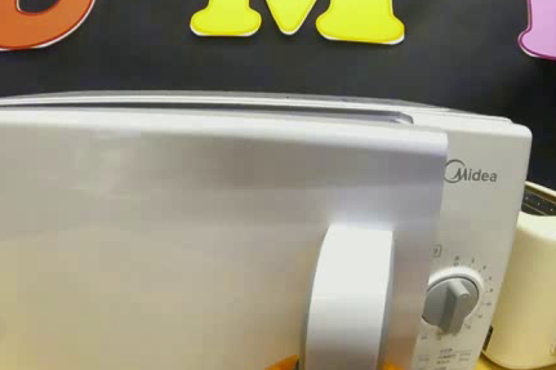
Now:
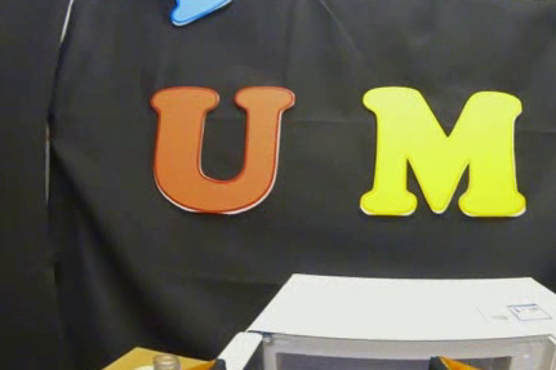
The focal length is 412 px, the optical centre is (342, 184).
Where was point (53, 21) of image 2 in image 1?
out of view
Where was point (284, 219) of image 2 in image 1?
[101, 49]
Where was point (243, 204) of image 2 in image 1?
[56, 34]
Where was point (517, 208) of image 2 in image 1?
[393, 34]
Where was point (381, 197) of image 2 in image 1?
[216, 15]
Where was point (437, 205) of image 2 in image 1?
[288, 25]
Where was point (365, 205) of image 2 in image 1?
[196, 24]
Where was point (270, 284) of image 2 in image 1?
hidden
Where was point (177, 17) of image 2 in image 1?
out of view
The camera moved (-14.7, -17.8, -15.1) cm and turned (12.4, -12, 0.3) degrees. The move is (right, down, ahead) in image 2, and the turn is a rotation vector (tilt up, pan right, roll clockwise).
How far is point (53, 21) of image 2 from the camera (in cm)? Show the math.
Match in image 1: out of view, so can't triangulate
Depth by eye ≈ 69.2 cm
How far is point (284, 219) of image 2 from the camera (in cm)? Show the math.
Match in image 1: (101, 49)
Lens distortion: too large to triangulate
Depth by eye ≈ 79.8 cm
